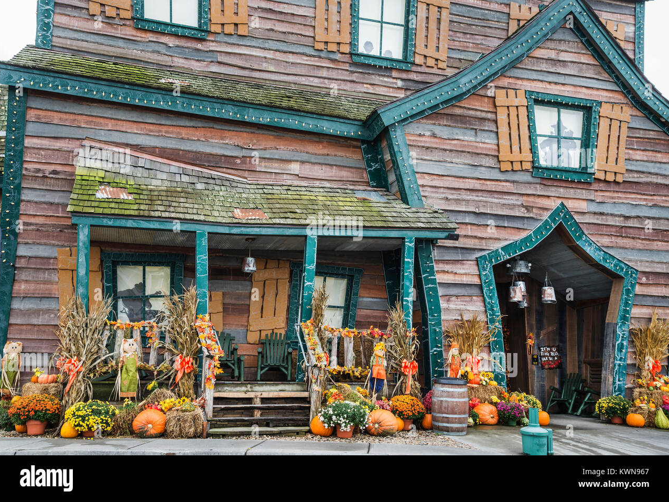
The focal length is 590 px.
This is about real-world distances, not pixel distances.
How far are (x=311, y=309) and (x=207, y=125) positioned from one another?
13.9 ft

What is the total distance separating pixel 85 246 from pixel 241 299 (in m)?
3.17

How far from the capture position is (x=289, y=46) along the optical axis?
12844mm

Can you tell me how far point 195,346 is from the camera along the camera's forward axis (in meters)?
8.66

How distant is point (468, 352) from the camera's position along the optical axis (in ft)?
33.8

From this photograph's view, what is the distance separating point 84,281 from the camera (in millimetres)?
8914

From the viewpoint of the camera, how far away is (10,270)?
9789 millimetres

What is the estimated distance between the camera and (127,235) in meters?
9.95

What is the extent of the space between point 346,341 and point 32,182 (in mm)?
6042

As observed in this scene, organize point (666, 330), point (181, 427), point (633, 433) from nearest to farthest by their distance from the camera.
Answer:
point (181, 427) < point (633, 433) < point (666, 330)

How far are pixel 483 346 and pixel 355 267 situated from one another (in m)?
2.90

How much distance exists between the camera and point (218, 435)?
27.0 feet

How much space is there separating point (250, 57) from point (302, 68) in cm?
115

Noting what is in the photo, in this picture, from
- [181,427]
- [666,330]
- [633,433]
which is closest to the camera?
[181,427]

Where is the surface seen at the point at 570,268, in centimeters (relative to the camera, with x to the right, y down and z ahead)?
(499, 38, 1243)

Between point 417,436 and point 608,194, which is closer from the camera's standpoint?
point 417,436

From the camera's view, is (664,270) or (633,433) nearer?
(633,433)

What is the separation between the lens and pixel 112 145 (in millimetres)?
10461

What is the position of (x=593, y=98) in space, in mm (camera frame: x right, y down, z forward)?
(5300, -3114, 12016)

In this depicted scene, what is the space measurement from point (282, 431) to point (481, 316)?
4.41 m

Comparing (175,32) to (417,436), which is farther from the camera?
(175,32)

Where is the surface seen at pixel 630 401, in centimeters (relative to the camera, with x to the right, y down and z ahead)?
(562, 286, 1115)

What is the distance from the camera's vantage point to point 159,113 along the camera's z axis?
10898mm
